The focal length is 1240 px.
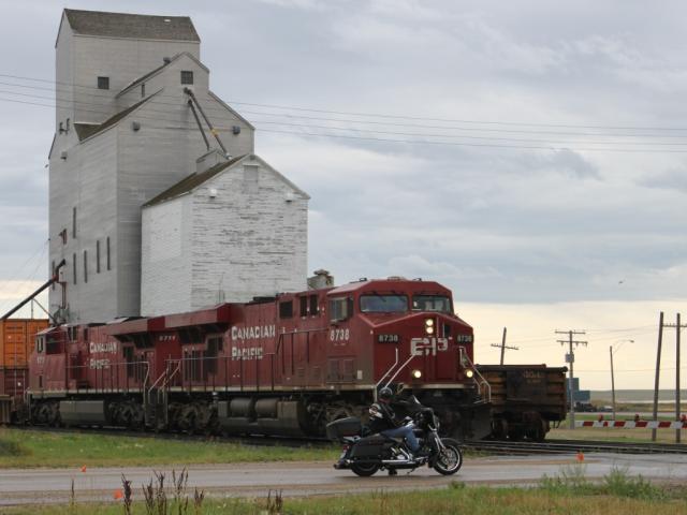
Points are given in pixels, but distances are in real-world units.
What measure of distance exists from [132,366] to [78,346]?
23.4 ft

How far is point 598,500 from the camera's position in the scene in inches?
685

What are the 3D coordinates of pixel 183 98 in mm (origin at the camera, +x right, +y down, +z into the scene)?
(-9523, -9459, 73375)

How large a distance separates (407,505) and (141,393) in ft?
106

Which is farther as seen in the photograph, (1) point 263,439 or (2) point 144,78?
(2) point 144,78

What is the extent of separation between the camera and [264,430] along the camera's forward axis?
3778 centimetres

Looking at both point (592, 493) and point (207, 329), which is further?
point (207, 329)

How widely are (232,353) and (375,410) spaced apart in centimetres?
1852

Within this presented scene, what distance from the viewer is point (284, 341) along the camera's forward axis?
36.9 meters

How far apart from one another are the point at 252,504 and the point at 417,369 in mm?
15724

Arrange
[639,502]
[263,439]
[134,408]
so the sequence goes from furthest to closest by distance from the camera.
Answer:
1. [134,408]
2. [263,439]
3. [639,502]

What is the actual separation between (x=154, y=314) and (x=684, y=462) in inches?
1774

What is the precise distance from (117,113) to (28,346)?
20.9 metres

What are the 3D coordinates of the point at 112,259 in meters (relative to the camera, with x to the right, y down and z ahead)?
(-13.42, 0.09, 71.75)

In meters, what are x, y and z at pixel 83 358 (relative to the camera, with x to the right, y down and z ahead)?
(-11.43, 4.45, 54.28)

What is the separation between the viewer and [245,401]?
39.2 meters

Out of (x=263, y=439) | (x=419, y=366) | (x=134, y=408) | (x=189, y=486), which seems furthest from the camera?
(x=134, y=408)

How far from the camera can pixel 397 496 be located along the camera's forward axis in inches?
700

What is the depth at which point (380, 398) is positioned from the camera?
2295cm

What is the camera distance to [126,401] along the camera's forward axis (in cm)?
4978

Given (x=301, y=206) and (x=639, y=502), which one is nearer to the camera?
(x=639, y=502)

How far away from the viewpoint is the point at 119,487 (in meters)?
20.8

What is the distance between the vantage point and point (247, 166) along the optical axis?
6694cm
